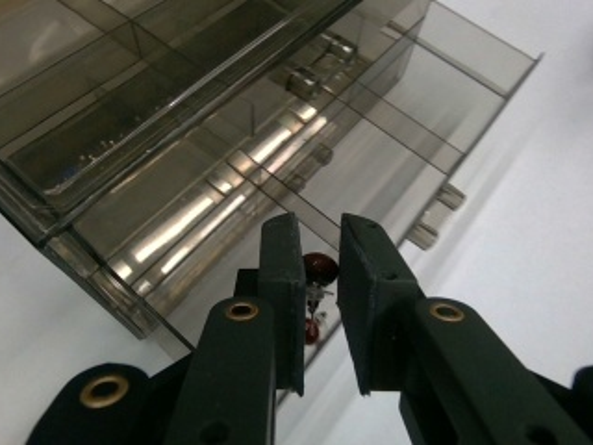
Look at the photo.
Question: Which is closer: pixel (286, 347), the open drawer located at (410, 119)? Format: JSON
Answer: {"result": "pixel (286, 347)"}

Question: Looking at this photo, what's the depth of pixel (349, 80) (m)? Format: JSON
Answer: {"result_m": 0.202}

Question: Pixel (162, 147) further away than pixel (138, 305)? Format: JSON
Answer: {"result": false}

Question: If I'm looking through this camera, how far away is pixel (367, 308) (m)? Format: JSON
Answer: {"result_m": 0.078}

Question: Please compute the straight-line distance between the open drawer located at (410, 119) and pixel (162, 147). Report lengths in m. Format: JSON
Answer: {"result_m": 0.200}

